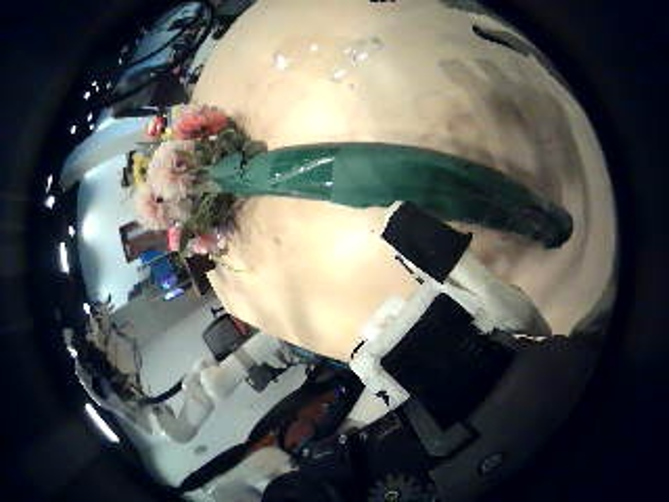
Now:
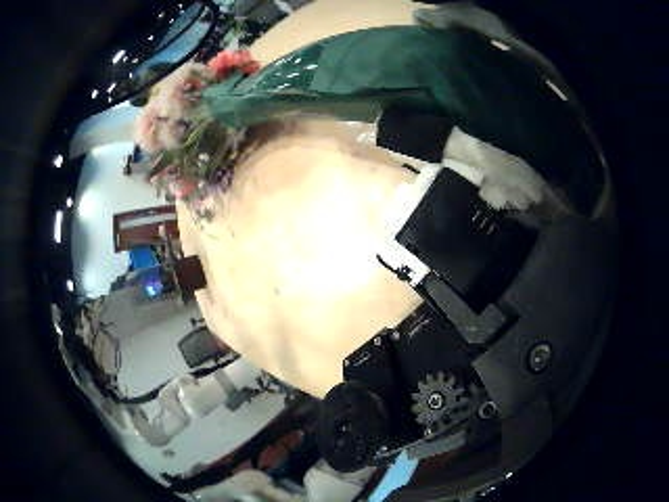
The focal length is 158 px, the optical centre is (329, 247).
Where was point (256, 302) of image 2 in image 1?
[261, 261]
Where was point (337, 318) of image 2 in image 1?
[341, 251]
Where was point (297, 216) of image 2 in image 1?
hidden
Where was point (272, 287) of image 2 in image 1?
[273, 237]
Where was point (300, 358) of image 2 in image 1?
[310, 313]
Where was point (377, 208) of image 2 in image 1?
[362, 116]
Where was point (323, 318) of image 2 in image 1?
[326, 256]
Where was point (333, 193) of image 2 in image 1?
[317, 116]
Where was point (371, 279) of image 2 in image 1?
hidden
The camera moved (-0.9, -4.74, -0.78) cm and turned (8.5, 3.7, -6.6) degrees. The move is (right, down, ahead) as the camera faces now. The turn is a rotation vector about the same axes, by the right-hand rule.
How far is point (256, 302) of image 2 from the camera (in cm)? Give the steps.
Match in image 1: (261, 261)
Lens distortion: too large to triangulate
Depth by eye ≈ 24.1 cm
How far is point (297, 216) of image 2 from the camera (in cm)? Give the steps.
Match in image 1: hidden, so can't triangulate
Depth by eye ≈ 15.7 cm
